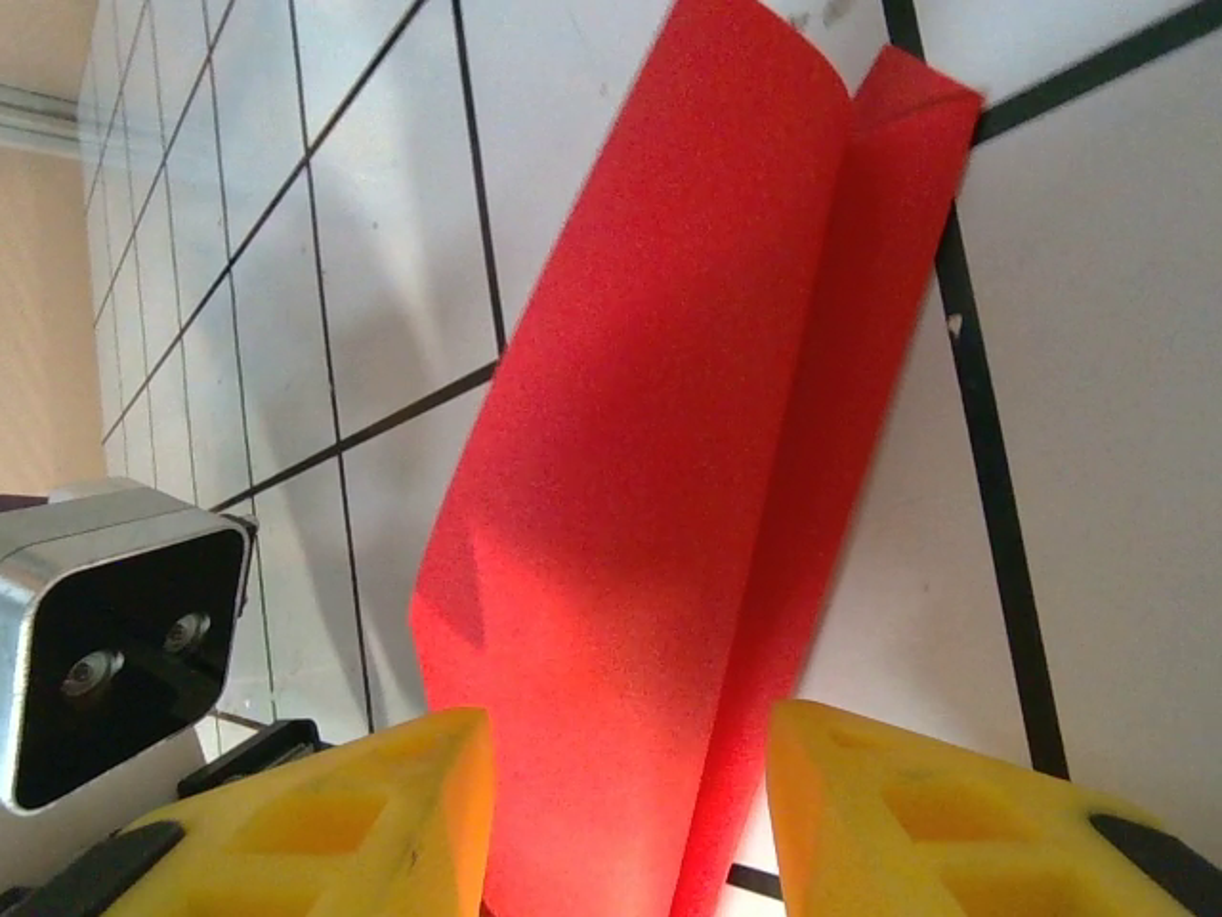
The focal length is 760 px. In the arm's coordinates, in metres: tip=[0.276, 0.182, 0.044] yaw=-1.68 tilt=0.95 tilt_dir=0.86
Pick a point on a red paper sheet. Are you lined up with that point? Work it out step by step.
Red paper sheet: at (604, 600)
Where the gripper would land if lowered straight down: (675, 729)
Error right in the picture ≈ -0.007 m
Error up in the picture ≈ 0.016 m
Picture right, in the arm's axes = (cos(yaw), sin(yaw)) = (cos(-1.68), sin(-1.68)) = (-0.109, -0.994)
Picture up, in the arm's axes = (-sin(yaw), cos(yaw)) = (0.994, -0.109)
Move = error right × picture right + error up × picture up = -0.007 × (-0.109, -0.994) + 0.016 × (0.994, -0.109) = (0.017, 0.005) m
Goal = tip + move = (0.276, 0.182) + (0.017, 0.005) = (0.293, 0.187) m
Length of the move = √(0.017² + 0.005²) = 0.018 m
Lined up (within 0.02 m)? 0.018 < 0.02, so yes
